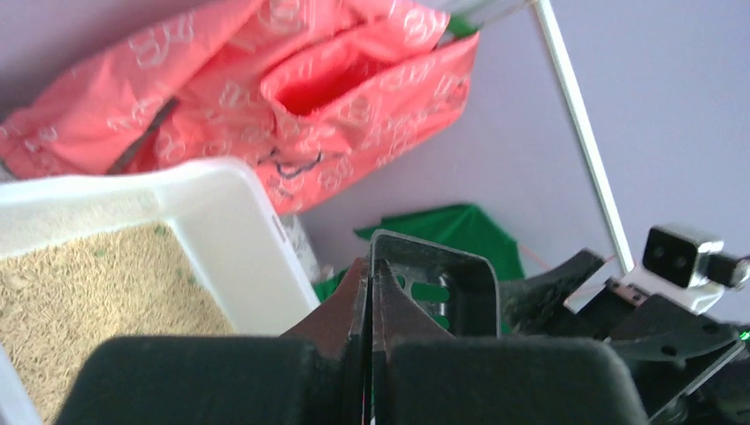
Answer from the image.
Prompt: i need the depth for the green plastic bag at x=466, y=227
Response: Roughly 71.6 centimetres.

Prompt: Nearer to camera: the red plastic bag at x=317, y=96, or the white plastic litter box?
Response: The red plastic bag.

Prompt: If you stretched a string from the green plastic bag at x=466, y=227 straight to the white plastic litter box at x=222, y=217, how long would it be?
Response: Roughly 43.0 centimetres.

